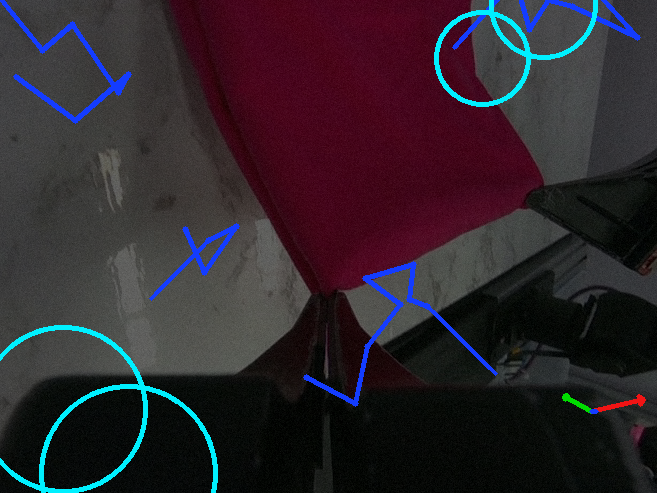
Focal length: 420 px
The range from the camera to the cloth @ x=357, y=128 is 219 millimetres.
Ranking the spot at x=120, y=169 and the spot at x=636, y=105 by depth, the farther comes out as the spot at x=636, y=105.
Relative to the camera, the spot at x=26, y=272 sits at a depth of 157 millimetres.
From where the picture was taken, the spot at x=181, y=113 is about 187 millimetres away.
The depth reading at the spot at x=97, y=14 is 158 millimetres.
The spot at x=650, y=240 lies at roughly 285 millimetres from the camera.
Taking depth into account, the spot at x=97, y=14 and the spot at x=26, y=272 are 101 millimetres apart.
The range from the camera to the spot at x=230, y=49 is 180 millimetres.
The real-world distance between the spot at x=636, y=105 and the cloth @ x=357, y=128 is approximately 654 millimetres.
